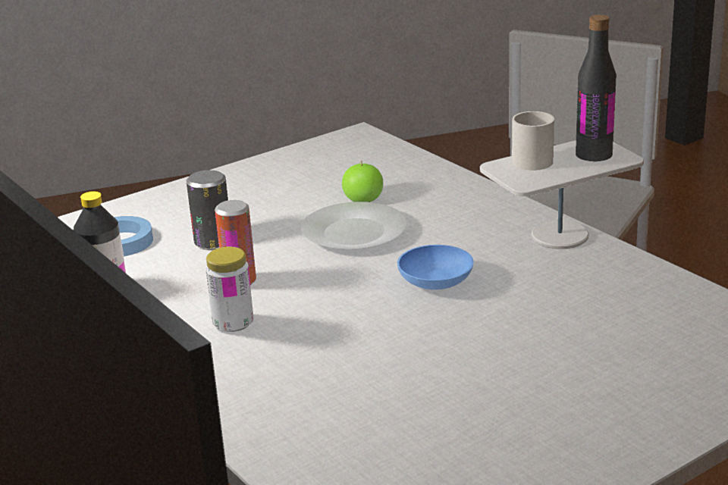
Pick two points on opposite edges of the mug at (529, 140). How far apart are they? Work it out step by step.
Physical span ~ 6.5 cm
Edge pixels: (512, 140), (553, 140)
Span in the image = 553 - 512 = 41 px
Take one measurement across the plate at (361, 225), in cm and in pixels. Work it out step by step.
Physical span ~ 18.0 cm
Edge pixels: (301, 225), (406, 225)
Span in the image = 406 - 301 = 105 px
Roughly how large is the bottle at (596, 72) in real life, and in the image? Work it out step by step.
Physical span ~ 23.6 cm
Edge pixels: (593, 161), (599, 15)
Span in the image = sqrt((599 - 593)**2 + (161 - 15)**2) = 146 px
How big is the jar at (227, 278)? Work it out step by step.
Physical span ~ 12.6 cm
Edge pixels: (224, 247), (234, 331)
Span in the image = sqrt((234 - 224)**2 + (331 - 247)**2) = 85 px
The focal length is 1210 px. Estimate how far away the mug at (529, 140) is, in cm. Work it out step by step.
Distance from the camera = focal length * physical span / span in the image = 1210 * 6.5 / 41 = 191.8 cm
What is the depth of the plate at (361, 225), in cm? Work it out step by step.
Distance from the camera = focal length * physical span / span in the image = 1210 * 18.0 / 105 = 207.4 cm
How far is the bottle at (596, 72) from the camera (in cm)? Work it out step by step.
Distance from the camera = focal length * physical span / span in the image = 1210 * 23.6 / 146 = 195.6 cm
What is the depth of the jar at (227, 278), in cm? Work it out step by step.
Distance from the camera = focal length * physical span / span in the image = 1210 * 12.6 / 85 = 179.4 cm
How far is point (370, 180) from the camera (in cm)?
213.7
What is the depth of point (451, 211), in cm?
212.9
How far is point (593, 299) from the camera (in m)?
1.832
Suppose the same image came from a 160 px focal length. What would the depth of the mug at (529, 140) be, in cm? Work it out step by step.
Distance from the camera = focal length * physical span / span in the image = 160 * 6.5 / 41 = 25.4 cm
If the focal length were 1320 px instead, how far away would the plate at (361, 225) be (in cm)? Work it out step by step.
Distance from the camera = focal length * physical span / span in the image = 1320 * 18.0 / 105 = 226.3 cm
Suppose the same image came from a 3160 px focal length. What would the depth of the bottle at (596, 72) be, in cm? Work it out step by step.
Distance from the camera = focal length * physical span / span in the image = 3160 * 23.6 / 146 = 510.8 cm
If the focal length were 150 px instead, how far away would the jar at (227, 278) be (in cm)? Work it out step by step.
Distance from the camera = focal length * physical span / span in the image = 150 * 12.6 / 85 = 22.2 cm
